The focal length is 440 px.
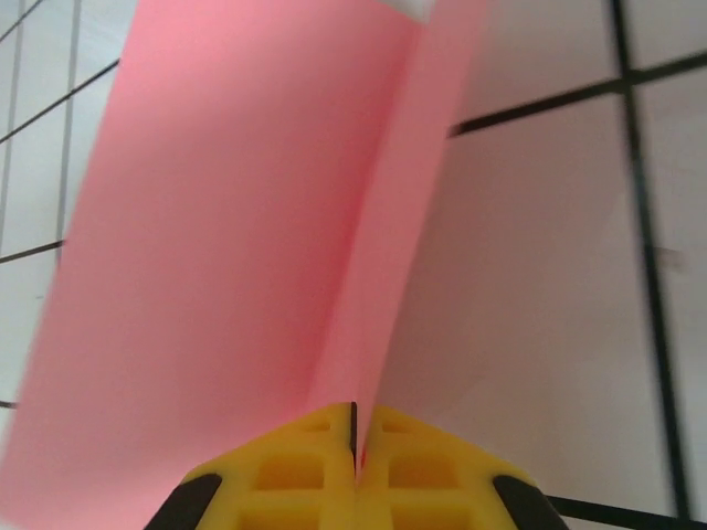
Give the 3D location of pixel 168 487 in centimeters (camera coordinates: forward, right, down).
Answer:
(15.8, -6.7, 8.0)

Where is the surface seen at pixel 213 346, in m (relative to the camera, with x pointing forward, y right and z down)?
(0.154, -0.049, 0.028)

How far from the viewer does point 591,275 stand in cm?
10.4

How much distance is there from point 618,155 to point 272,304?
111mm

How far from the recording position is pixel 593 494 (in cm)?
9.9

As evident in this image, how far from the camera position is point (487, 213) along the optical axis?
12.0cm

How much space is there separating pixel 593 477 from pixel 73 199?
0.292m

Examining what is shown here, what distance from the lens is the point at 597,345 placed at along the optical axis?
10.1 cm

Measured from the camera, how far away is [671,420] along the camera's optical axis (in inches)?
3.63

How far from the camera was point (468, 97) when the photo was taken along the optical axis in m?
0.126

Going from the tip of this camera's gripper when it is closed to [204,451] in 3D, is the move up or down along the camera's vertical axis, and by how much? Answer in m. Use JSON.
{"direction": "down", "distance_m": 0.032}

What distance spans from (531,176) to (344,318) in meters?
0.073

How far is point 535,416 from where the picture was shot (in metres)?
0.107

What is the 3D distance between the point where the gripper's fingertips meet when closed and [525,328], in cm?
5.0

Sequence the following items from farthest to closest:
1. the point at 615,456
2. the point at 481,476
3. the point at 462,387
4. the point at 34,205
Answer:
the point at 34,205 > the point at 462,387 > the point at 615,456 > the point at 481,476

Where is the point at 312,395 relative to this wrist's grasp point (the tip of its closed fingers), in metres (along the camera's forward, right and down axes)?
(0.059, -0.015, 0.011)

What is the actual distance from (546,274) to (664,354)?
30 millimetres

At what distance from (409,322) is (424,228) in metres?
0.028

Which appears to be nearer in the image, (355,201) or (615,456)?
(615,456)

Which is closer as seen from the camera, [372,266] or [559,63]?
[559,63]

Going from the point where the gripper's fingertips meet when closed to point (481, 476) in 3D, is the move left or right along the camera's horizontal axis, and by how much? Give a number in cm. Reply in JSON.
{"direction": "right", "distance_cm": 1.8}

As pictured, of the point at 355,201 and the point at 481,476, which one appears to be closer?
the point at 481,476

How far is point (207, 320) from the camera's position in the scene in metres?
0.154

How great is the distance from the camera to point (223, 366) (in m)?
0.155

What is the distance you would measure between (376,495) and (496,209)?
3.28 inches

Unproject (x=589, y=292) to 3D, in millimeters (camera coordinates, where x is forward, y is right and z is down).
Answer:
(104, 57, 6)

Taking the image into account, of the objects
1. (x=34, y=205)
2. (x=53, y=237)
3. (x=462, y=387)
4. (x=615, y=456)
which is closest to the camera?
(x=615, y=456)
